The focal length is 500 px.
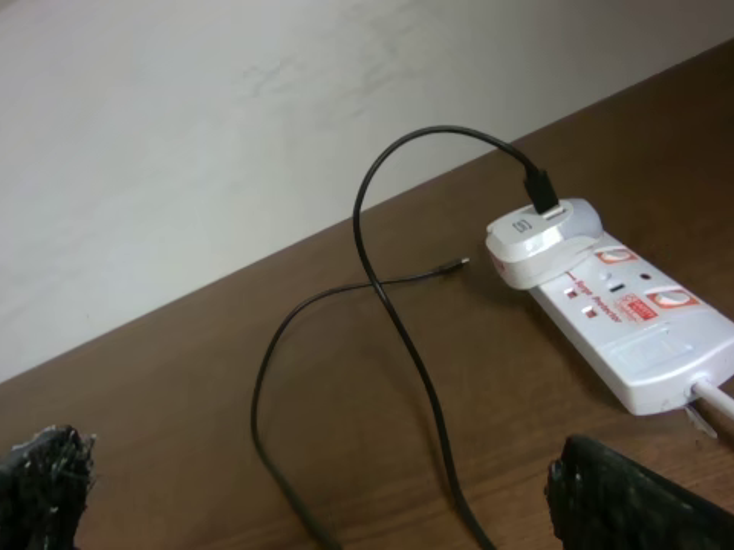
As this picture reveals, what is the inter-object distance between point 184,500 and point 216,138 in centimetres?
38.4

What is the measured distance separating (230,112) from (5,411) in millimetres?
459

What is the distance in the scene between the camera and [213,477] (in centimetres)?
34.6

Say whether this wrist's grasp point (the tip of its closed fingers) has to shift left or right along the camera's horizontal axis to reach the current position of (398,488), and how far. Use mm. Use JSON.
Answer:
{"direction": "right", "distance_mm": 26}

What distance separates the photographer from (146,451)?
0.40 m

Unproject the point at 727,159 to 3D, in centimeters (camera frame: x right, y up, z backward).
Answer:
(28.6, 9.2, -41.8)

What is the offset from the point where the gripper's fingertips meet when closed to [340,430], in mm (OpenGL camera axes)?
(-10, -71, -243)

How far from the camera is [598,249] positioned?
13.38 inches

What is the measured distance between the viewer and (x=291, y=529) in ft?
0.95

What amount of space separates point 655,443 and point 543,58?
461mm

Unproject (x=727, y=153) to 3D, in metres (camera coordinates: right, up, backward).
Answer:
(0.290, 0.098, -0.424)

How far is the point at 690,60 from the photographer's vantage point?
1.956 ft

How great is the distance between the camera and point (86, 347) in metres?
0.63

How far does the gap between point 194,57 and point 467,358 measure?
418 millimetres

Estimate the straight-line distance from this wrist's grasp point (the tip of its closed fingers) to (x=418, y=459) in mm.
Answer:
218

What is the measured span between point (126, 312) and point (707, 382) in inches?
24.21

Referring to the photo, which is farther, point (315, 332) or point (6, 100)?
point (6, 100)

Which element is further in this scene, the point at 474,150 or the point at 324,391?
the point at 474,150

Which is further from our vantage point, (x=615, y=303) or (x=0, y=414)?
(x=0, y=414)

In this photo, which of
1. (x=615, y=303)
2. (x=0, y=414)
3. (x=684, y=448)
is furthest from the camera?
(x=0, y=414)

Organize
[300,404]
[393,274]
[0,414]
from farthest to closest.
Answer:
1. [0,414]
2. [393,274]
3. [300,404]

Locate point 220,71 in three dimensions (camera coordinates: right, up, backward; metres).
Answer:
(-0.158, 0.221, -0.524)

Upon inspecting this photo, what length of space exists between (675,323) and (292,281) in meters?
0.36

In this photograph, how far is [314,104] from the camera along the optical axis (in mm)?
555

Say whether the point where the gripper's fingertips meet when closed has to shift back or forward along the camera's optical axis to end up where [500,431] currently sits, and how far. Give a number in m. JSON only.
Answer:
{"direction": "forward", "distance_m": 0.196}

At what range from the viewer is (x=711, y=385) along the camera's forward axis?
251 mm

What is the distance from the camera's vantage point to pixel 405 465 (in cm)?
29.5
